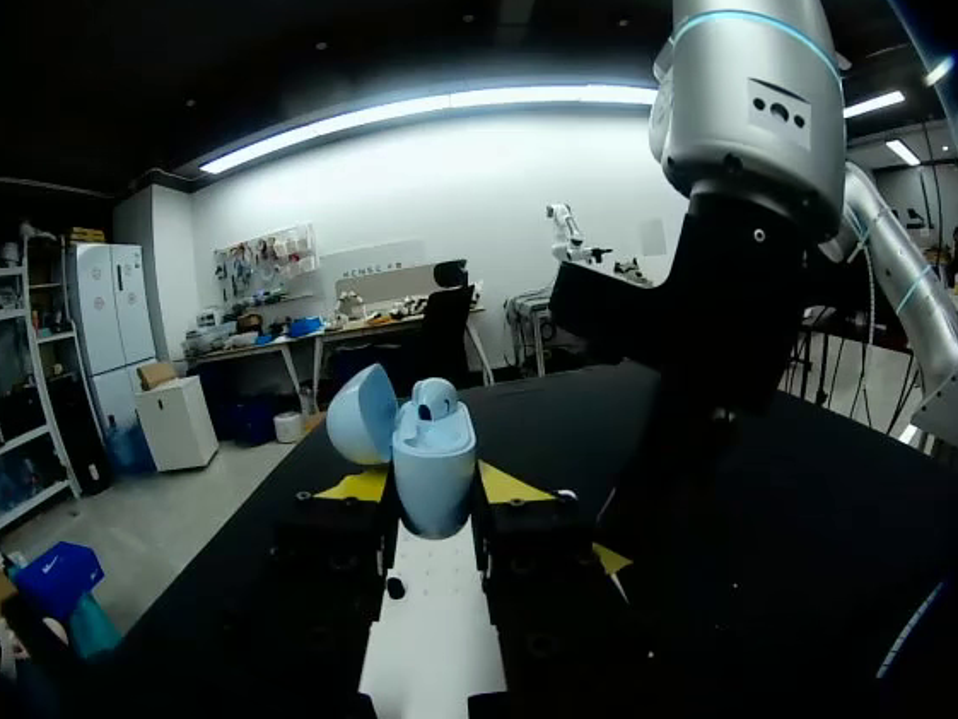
**How much jaw opening does the pale blue egg-shaped earbud case at pixel 432,460 require?**
2.4 centimetres

